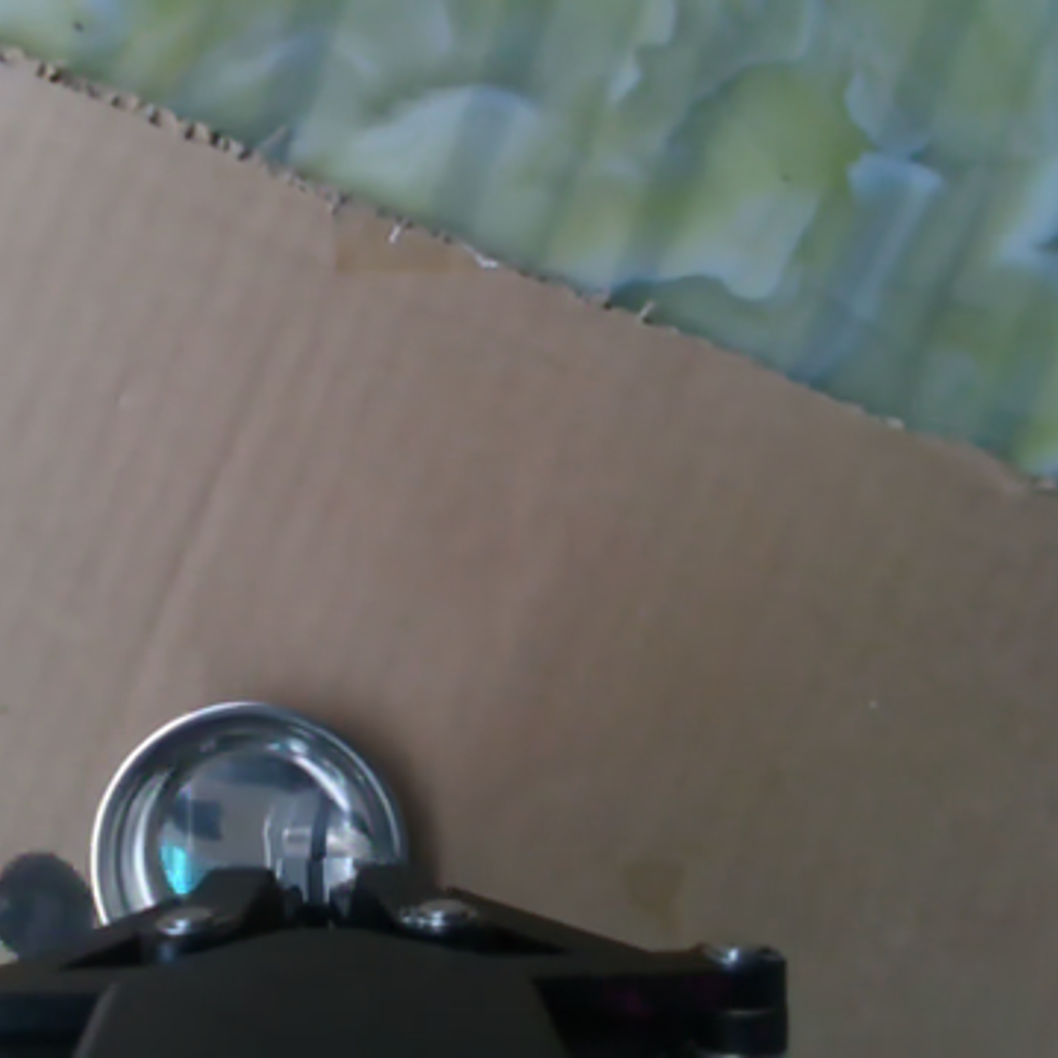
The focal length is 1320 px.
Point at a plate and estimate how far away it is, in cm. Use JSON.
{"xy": [248, 833], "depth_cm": 25.4}
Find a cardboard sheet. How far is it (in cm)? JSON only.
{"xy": [271, 442], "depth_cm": 26.4}
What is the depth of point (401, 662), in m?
0.27
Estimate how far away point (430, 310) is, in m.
0.26
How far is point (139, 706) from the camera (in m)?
0.27
